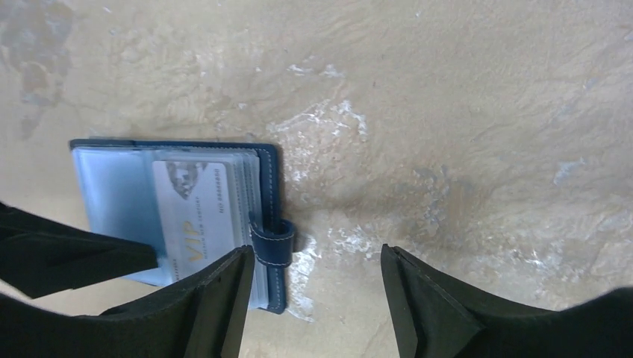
In this image, the depth of the point at x=595, y=212 is roughly 131 mm.
From the viewpoint of this photo, the point at x=357, y=234 is 171 mm away.
Going straight from the point at x=357, y=137 to the point at x=298, y=284 covers 95 mm.
Looking at the point at x=298, y=284 and the point at x=525, y=293, the camera sits closer to the point at x=525, y=293.
The camera sees the point at x=357, y=137 at a depth of 159 mm.
Looking at the point at x=67, y=261 and the point at x=463, y=230, the camera sits closer to the point at x=463, y=230.
